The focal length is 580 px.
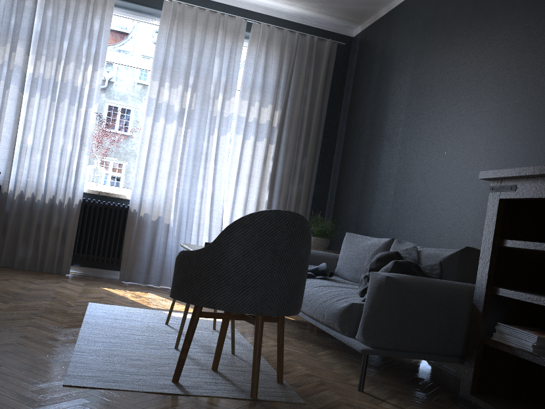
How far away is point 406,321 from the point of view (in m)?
2.81

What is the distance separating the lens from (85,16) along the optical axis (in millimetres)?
5530

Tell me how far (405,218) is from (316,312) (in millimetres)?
1513

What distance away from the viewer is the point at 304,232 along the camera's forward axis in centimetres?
252

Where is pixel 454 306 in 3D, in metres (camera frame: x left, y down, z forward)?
(-0.91, 0.51, 2.88)

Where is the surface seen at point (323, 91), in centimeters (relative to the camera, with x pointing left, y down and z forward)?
(-53, -118, 612)

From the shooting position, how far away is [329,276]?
4325 millimetres

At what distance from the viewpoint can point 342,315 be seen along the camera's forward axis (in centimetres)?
309

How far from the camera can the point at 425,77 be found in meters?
4.65

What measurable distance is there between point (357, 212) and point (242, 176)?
1.22m

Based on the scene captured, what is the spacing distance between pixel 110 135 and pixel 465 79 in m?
3.37

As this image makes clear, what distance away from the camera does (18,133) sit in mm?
5399

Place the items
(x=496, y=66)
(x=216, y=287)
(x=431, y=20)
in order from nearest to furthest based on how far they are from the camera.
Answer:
(x=216, y=287)
(x=496, y=66)
(x=431, y=20)

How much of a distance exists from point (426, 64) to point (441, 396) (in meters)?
2.73

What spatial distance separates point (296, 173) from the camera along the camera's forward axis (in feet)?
19.9

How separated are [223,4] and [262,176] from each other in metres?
1.82

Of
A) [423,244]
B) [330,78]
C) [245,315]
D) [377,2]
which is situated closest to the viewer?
[245,315]

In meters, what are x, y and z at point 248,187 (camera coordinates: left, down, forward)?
(0.24, -0.17, 5.92)

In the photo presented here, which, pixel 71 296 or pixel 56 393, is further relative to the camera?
pixel 71 296

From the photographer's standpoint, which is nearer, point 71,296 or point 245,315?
point 245,315

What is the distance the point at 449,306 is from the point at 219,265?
1.21 meters

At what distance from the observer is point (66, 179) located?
217 inches

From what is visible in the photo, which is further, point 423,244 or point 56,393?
point 423,244
